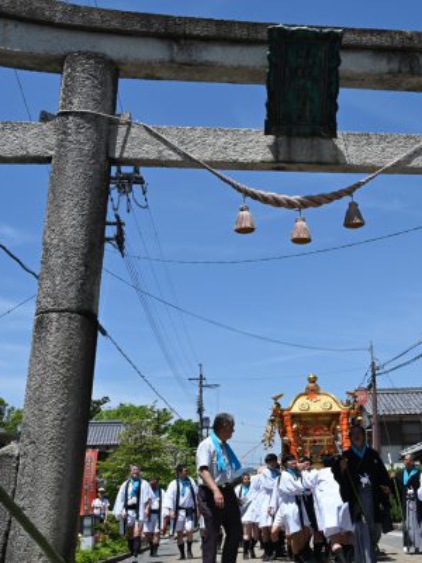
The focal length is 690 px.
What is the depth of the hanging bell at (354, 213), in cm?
787.1
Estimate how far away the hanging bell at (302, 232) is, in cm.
773.4
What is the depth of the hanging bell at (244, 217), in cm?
768.8
